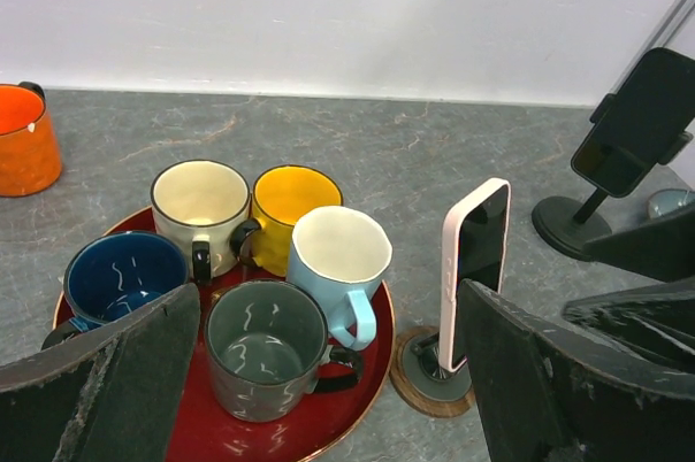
**Sorting the image centre and the white cup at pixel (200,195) by x ascending, which comes first, the object or the centre?**
the object

**To place a caption next to the white cup outside the gap between the white cup and the gripper, should it sit to the right or left of the white cup?**
left

